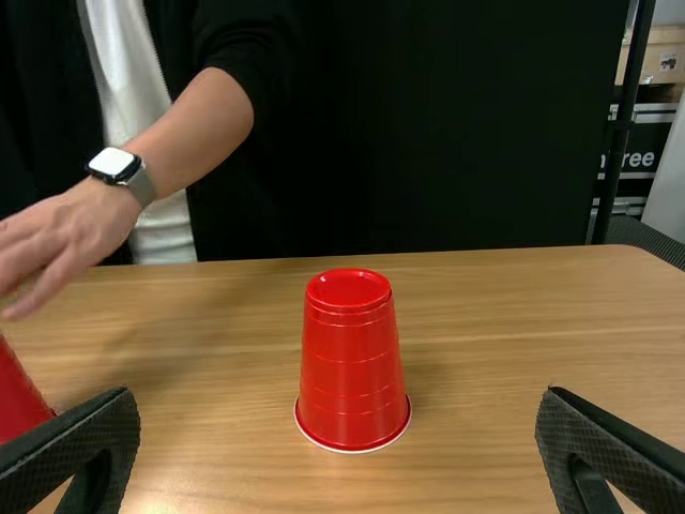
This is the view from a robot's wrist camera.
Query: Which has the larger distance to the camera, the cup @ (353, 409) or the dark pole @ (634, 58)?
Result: dark pole
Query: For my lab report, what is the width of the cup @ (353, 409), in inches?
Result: 2.9
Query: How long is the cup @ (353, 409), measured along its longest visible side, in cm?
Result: 13.6
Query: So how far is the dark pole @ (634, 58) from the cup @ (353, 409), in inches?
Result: 43.6
